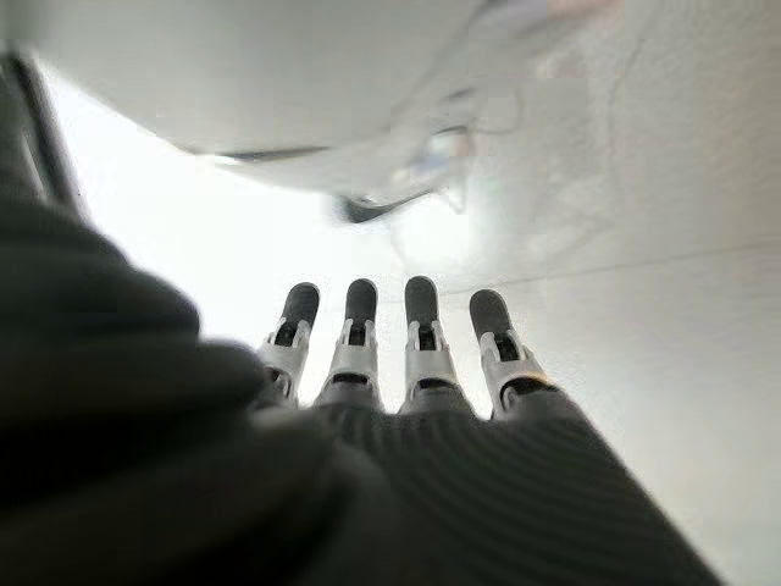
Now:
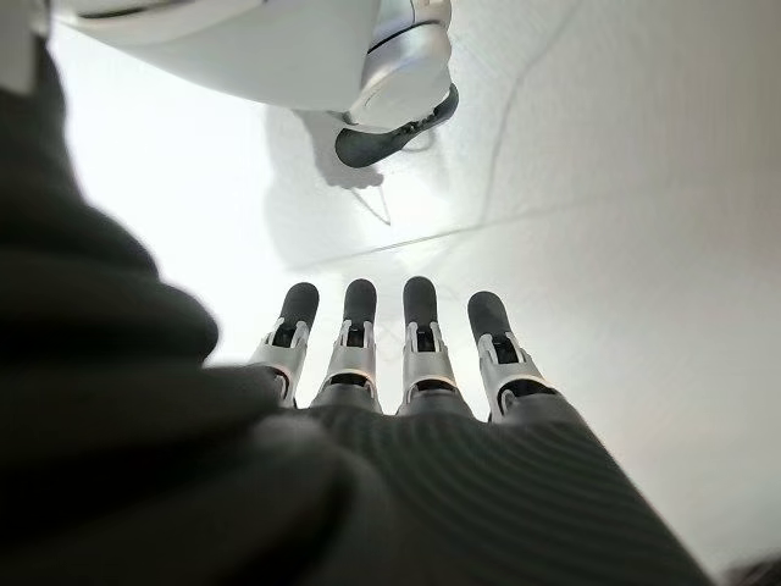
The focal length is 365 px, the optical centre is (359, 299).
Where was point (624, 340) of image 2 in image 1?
[597, 406]
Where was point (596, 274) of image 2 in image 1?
[568, 344]
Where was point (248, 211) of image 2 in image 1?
[253, 270]
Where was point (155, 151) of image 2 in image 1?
[179, 218]
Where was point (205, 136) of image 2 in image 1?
[219, 207]
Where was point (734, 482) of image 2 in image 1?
[713, 552]
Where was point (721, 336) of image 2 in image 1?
[700, 411]
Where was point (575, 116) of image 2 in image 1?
[547, 201]
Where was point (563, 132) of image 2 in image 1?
[535, 214]
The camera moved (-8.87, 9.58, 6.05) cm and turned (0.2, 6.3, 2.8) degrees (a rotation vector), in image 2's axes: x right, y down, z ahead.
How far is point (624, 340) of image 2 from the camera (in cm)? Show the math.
Same point in image 1: (597, 406)
Lens distortion: small
Corrected for the turn = (597, 406) rotated by (-0.2, -6.3, -2.8) degrees = (548, 391)
Disparity in x = 548 - 624 = -76 px
Pixels from centre = 548 - 359 = 189 px
Depth = (focal length * move right - pixels from centre * move ahead) / disparity = (365 * (-8.87) - 189 * 6.05) / (-76) = (-3237.55 - 1143.45) / (-76) = -4381 / (-76) = 57.6 cm
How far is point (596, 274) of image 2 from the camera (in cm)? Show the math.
Same point in image 1: (568, 344)
Lens distortion: small
Corrected for the turn = (568, 344) rotated by (-0.2, -6.3, -2.8) degrees = (520, 334)
Disparity in x = 520 - 596 = -76 px
Pixels from centre = 520 - 359 = 161 px
Depth = (focal length * move right - pixels from centre * move ahead) / disparity = (365 * (-8.87) - 161 * 6.05) / (-76) = (-3237.55 - 974.05) / (-76) = -4211.6 / (-76) = 55.4 cm
